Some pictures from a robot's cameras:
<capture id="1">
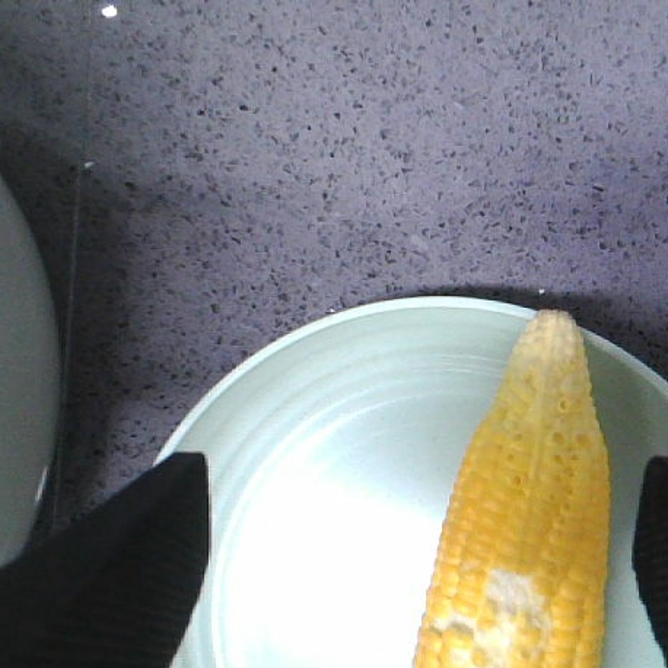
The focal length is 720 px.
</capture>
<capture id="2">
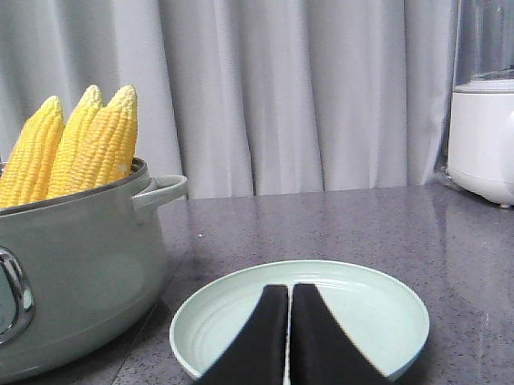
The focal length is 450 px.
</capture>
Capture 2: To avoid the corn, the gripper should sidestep right.
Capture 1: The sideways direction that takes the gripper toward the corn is right.
